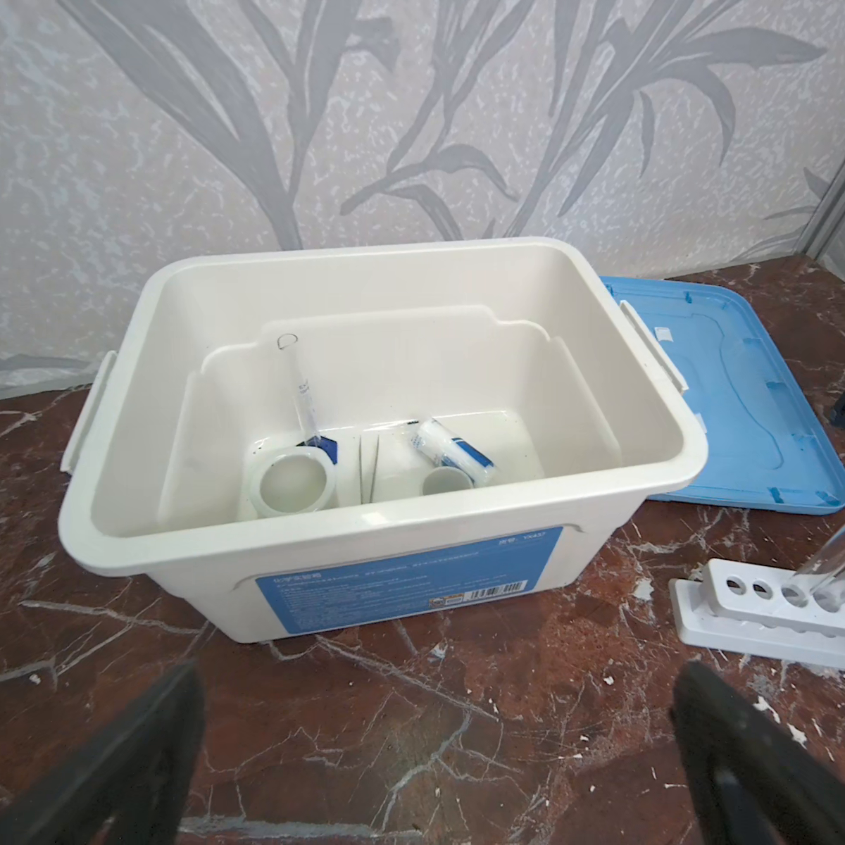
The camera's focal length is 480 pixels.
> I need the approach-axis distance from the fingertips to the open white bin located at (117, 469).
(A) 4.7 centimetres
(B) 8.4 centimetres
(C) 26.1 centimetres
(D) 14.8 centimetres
D
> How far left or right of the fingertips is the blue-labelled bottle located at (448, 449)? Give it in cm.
1.4 centimetres to the right
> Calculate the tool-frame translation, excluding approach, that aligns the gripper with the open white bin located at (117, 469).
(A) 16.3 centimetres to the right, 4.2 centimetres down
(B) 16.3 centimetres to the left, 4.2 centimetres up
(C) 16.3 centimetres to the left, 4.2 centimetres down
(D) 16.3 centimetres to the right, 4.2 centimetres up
C
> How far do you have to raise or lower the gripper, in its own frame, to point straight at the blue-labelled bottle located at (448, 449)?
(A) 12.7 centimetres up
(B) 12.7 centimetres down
B
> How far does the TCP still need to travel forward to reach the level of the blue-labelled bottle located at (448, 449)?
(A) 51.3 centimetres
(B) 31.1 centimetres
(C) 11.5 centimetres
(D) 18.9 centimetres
B
